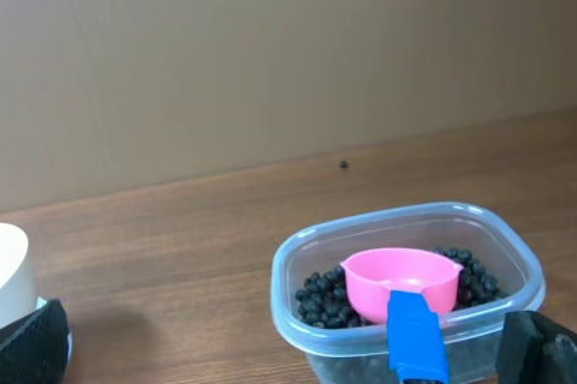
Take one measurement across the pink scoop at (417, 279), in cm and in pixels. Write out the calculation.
Physical size ≈ 7.2 cm
Edge pixels: (347, 290), (458, 273)
Size in pixels = sqrt((458 - 347)^2 + (290 - 273)^2) = 112 px
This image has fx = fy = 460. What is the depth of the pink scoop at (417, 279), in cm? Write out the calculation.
Depth = focal length * physical size / size in pixels = 460 * 7.2 / 112 = 29.6 cm
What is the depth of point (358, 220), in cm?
34.3
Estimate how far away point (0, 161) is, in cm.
62.2
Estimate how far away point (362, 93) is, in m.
0.611
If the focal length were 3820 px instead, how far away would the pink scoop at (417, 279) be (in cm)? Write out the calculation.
Depth = focal length * physical size / size in pixels = 3820 * 7.2 / 112 = 245.6 cm
